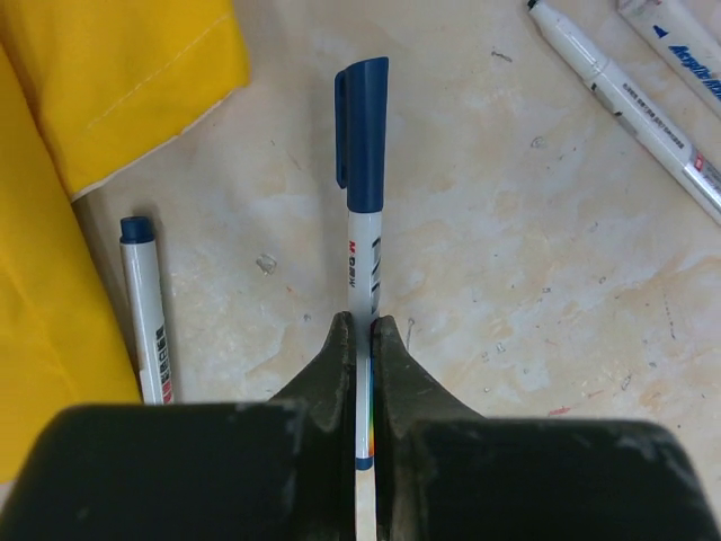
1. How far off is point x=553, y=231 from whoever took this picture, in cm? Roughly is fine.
approx. 16 cm
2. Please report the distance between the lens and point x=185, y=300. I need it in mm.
approx. 159 mm
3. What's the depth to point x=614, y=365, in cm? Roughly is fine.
approx. 18 cm
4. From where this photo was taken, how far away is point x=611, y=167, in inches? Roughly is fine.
approx. 6 in
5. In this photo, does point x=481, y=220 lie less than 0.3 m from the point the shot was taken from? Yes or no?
yes
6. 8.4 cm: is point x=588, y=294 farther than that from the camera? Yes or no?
yes
